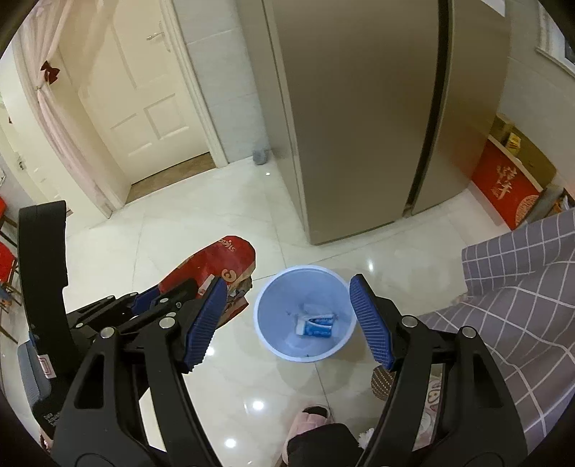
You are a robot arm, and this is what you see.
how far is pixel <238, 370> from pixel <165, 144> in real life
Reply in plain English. Approximately 143.5 centimeters.
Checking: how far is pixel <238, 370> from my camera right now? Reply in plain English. I'd estimate 61.4 centimeters.
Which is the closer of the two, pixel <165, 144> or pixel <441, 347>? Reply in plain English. Pixel <441, 347> is in front.
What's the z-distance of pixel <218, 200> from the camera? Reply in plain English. I'd say 113.0 centimeters.
